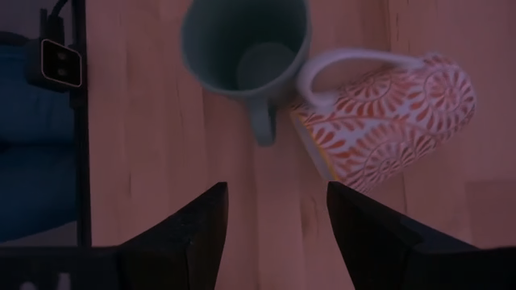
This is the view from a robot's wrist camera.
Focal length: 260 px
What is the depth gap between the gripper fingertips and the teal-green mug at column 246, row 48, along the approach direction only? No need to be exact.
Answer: 171 millimetres
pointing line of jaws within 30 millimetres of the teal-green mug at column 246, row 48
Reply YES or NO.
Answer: NO
